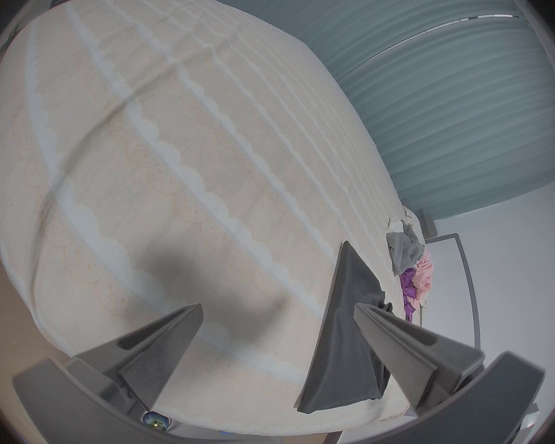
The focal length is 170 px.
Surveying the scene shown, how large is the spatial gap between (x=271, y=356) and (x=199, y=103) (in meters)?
0.255

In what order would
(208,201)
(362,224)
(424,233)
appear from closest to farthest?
(208,201) < (362,224) < (424,233)

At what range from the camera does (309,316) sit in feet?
0.543

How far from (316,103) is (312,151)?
0.699 ft

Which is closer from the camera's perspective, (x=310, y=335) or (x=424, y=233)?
(x=310, y=335)

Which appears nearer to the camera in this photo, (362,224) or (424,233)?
(362,224)

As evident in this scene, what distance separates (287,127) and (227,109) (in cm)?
10.3

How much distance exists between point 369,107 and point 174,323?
167.5 cm

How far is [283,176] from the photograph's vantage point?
19.7cm

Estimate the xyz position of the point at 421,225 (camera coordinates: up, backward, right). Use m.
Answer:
(-0.027, -1.374, 1.482)

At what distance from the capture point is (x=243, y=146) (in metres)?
0.167

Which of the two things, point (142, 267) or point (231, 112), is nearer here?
point (142, 267)

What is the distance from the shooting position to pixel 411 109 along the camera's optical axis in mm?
954

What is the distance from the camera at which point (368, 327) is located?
0.072m

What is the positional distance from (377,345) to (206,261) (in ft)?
0.387

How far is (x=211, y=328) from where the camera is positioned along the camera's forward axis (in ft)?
0.324

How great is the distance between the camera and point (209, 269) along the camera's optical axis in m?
0.112

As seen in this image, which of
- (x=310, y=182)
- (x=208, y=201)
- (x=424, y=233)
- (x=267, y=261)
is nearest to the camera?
(x=208, y=201)

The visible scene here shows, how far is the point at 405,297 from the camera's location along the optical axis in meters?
0.540

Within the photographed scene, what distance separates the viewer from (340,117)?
49.9 centimetres

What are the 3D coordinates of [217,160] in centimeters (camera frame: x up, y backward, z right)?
(5.6, -14.1, -5.4)

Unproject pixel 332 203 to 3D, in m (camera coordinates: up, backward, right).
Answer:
(0.030, -0.265, 0.091)

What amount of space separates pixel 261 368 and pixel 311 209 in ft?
0.613
